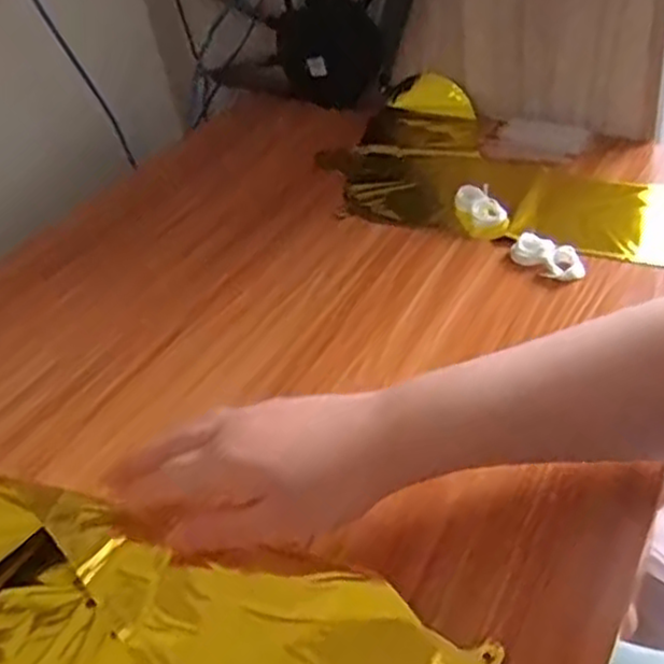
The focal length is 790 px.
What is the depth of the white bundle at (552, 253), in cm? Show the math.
Edge pixels: (510, 247), (585, 274)
Actual span ~ 6.1 cm
Span in pixels = sqrt((585 - 510)**2 + (274 - 247)**2) = 80 px
Depth = focal length * actual span / span in pixels = 790 * 6.1 / 80 = 60.2 cm
